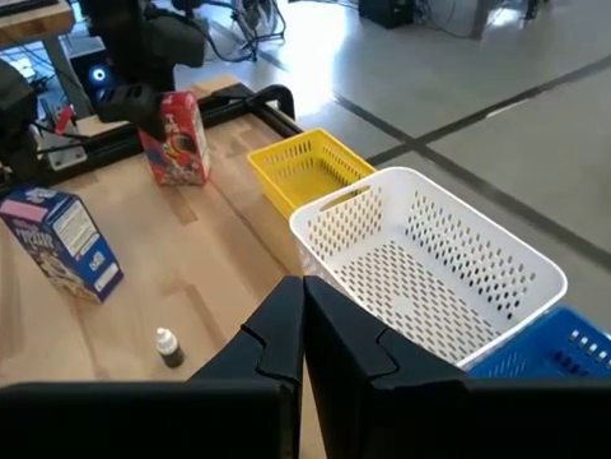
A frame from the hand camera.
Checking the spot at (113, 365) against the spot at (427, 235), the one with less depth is the spot at (113, 365).
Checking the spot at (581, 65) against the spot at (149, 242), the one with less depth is the spot at (149, 242).
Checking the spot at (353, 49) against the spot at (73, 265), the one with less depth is the spot at (73, 265).
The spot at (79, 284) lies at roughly 41.1 cm from the camera.
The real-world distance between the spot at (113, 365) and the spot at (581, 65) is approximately 314.6 cm.
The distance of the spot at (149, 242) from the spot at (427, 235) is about 32.0 cm.
